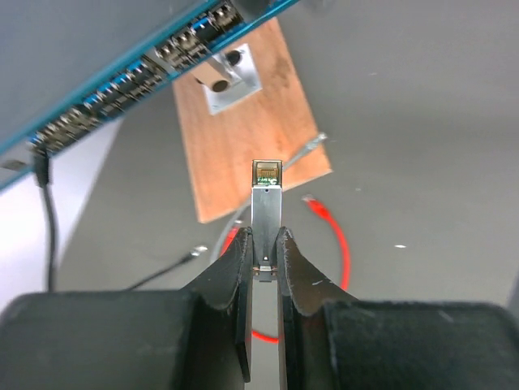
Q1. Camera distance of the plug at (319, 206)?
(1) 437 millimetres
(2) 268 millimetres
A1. 1

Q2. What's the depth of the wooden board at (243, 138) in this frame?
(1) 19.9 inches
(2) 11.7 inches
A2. 1

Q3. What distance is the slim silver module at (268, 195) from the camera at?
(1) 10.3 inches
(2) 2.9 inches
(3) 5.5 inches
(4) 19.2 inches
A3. 3

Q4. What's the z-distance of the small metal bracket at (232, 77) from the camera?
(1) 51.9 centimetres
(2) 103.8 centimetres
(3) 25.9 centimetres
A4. 1

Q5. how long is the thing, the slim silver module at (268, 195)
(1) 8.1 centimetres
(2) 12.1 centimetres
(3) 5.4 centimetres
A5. 3

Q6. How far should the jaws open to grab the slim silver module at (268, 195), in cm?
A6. 1.3 centimetres.

